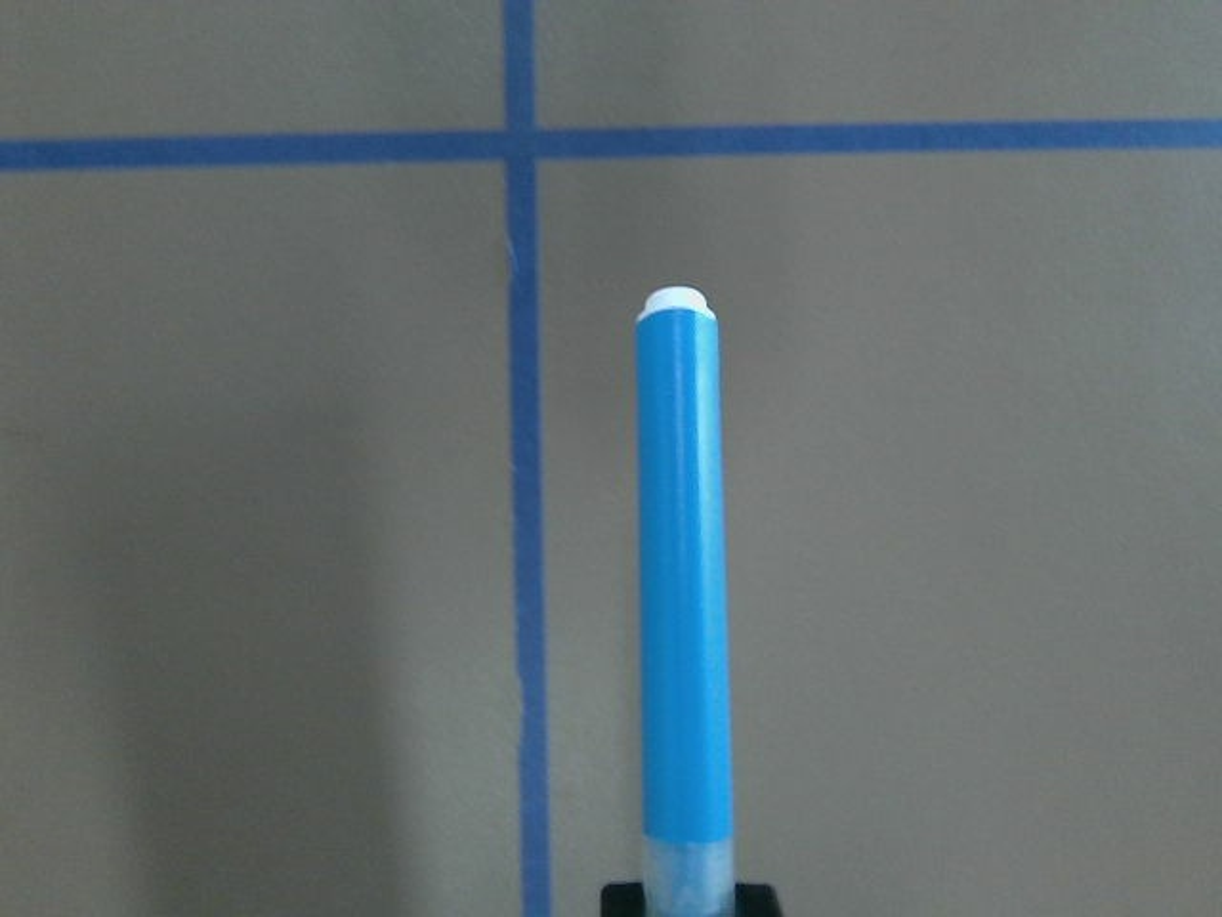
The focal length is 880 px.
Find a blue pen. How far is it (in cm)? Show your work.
Position in the image: (684, 574)
Opposite edges: (642, 602), (724, 601)
Span in the image = sqrt((724 - 642)^2 + (602 - 601)^2) = 82 px
Real span ≈ 1.3 cm
Distance from the camera = focal length * real span / span in the image = 880 * 1.3 / 82 = 14.0 cm
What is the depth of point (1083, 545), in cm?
32.2
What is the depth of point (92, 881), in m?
0.293
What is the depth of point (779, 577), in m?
0.310
